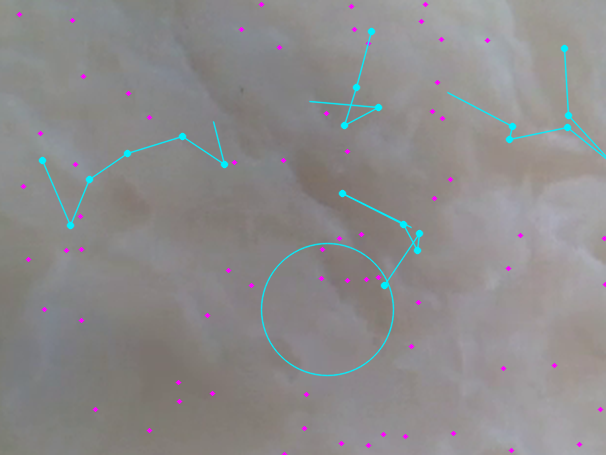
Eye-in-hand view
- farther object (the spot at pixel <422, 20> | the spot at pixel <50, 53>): the spot at pixel <422, 20>
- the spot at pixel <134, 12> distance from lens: 8.2 inches
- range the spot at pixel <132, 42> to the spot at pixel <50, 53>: 0.8 inches
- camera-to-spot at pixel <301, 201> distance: 8.2 inches
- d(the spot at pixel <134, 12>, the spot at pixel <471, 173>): 4.1 inches
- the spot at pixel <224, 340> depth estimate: 7.5 inches
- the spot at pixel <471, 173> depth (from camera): 9.0 inches
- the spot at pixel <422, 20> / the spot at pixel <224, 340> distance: 4.6 inches
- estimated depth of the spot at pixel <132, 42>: 8.1 inches
